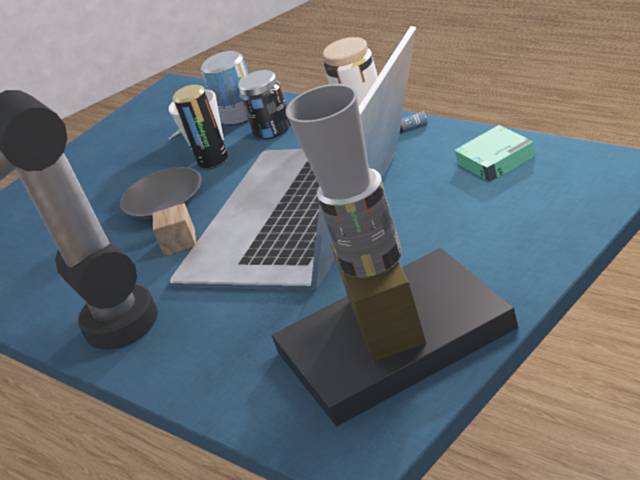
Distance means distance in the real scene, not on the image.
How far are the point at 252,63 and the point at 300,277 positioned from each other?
2993 mm

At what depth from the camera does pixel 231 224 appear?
69.14 inches

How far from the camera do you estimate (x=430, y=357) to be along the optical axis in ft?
4.473

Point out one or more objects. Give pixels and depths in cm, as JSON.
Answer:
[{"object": "box", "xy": [347, 358], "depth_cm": 139.2}]

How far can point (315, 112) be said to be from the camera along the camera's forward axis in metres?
1.301

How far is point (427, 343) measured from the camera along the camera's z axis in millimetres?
1375

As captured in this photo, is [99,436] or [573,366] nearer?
[573,366]

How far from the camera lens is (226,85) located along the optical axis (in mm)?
2004

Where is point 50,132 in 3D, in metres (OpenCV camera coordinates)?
(-0.328, -0.131, 1.433)

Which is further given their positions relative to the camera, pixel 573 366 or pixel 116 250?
pixel 573 366

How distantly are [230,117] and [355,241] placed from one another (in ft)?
2.541

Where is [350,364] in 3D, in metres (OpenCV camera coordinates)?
(0.036, 0.146, 1.382)

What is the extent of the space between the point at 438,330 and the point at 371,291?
112 mm

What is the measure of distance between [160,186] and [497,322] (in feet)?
2.408

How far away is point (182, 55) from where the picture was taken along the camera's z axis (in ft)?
15.364

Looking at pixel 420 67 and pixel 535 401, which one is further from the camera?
pixel 420 67

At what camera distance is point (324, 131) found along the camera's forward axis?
48.69 inches

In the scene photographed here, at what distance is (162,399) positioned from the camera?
1.477 meters
